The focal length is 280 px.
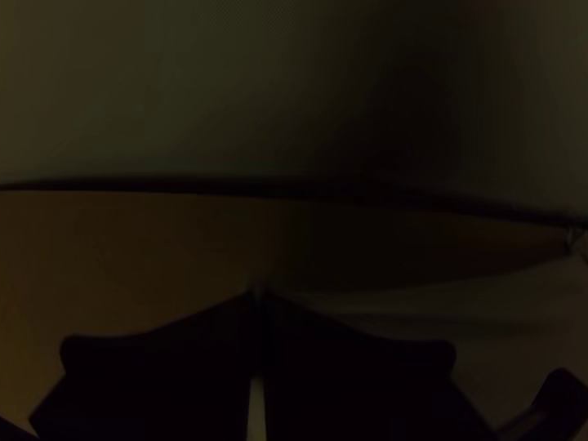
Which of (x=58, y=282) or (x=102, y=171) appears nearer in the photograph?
(x=58, y=282)

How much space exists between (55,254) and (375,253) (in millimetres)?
219

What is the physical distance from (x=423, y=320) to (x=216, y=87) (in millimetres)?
188

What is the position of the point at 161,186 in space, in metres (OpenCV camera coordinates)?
(-0.095, -0.025, 0.187)

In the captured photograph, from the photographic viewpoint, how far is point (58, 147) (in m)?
0.149

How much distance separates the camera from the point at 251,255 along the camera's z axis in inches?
6.55

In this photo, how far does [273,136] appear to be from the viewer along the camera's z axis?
17.4 cm

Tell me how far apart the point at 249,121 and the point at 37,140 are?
0.530 ft

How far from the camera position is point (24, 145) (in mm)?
137

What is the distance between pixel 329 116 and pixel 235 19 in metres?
0.079

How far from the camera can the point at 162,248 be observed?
159 mm

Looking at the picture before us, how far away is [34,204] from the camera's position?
15.1cm

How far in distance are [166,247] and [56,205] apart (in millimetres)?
101

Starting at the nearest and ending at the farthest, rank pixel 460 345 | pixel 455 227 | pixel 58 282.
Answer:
pixel 58 282, pixel 460 345, pixel 455 227

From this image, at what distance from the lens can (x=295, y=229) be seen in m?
0.177

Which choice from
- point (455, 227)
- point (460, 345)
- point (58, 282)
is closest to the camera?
point (58, 282)

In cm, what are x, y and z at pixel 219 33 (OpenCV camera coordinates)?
(-3.3, -9.1, 11.2)

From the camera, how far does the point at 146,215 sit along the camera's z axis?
165 mm

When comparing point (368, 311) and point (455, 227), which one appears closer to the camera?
point (368, 311)

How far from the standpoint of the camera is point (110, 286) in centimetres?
14.3

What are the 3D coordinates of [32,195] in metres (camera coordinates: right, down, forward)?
(-0.208, -0.021, 0.153)

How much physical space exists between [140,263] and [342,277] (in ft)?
0.410

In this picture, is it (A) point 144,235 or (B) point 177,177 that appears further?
(B) point 177,177
